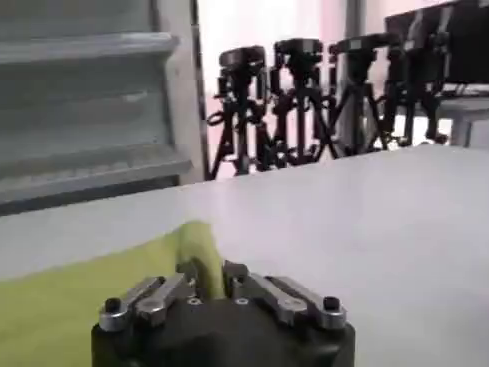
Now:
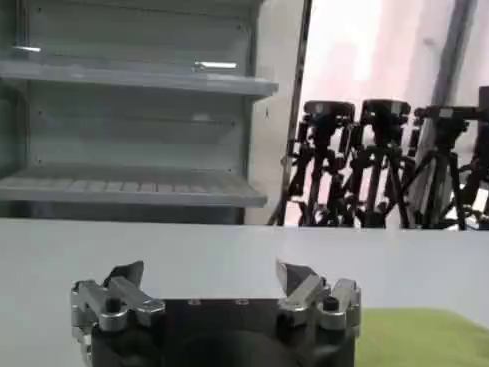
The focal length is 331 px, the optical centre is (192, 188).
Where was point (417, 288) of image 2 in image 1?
[328, 220]
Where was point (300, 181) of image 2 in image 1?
[229, 138]
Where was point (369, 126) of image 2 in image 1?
[285, 70]
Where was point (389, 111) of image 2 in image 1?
[302, 51]
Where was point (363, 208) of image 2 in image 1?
[295, 154]
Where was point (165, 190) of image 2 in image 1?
[83, 174]
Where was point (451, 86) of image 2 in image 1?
[360, 17]
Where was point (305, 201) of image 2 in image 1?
[237, 158]
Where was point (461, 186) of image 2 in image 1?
[380, 116]
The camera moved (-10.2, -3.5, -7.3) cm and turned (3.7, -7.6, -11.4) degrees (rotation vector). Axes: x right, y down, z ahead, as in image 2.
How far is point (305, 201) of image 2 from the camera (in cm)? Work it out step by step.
Same point in image 1: (237, 158)
Lens distortion: small
Without the rotation = (237, 158) rotated by (-3.7, 7.6, 11.4) degrees = (285, 193)
Shift in x = 285 - 305 = -20 px
Pixels from centre = 285 - 192 = 93 px
Depth = (focal length * move right - pixels from centre * move ahead) / shift = (331 * (-10.2) - 93 * (-7.3)) / (-20) = (-3376.2 - (-678.9)) / (-20) = -2697.3 / (-20) = 134.9 cm
